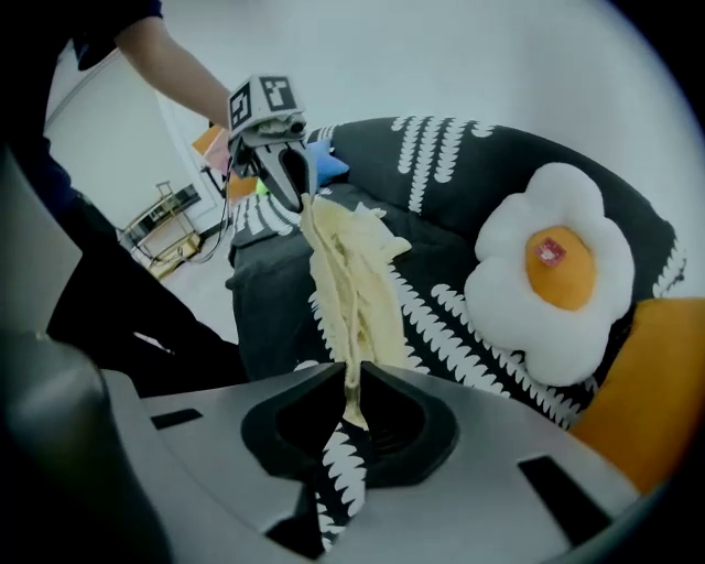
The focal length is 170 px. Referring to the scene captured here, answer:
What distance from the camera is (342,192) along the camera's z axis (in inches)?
24.82

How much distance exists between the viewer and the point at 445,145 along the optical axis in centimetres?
30.0

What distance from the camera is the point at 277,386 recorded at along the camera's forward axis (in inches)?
2.71

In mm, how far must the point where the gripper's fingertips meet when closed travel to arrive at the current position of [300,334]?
168

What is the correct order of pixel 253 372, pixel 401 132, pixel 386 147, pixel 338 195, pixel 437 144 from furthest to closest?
1. pixel 338 195
2. pixel 386 147
3. pixel 401 132
4. pixel 437 144
5. pixel 253 372

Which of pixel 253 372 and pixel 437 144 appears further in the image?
pixel 437 144

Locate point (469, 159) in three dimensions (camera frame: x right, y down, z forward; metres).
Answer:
(0.253, -0.267, 0.269)

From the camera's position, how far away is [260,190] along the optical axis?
764 mm

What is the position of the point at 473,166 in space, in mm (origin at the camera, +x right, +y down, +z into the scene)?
(257, -248, 270)

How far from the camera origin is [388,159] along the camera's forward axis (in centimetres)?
45.7

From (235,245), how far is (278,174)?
1.346ft

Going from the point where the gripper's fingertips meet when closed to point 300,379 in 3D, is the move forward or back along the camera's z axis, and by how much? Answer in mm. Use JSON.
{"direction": "back", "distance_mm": 28}

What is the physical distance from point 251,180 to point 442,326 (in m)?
1.162

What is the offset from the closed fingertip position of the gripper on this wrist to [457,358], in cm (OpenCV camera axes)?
(14.8, 5.1, 8.6)

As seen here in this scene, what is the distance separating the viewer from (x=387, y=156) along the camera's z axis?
1.502 feet

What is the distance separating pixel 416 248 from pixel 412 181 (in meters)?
0.234

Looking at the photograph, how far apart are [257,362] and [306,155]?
33.6 cm

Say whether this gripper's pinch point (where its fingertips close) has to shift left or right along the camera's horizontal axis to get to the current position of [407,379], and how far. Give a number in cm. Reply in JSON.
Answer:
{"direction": "right", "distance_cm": 3.5}

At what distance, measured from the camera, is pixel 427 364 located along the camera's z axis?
0.198 m

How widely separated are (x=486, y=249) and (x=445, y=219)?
0.551 ft

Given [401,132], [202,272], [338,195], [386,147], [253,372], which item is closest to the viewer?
[253,372]

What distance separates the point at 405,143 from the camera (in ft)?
1.264

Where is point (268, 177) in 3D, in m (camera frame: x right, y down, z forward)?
(-0.110, -0.134, 0.181)

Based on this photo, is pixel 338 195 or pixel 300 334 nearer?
pixel 300 334

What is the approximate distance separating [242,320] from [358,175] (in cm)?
64.7

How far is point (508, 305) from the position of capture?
0.181 m

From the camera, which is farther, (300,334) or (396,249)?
(396,249)
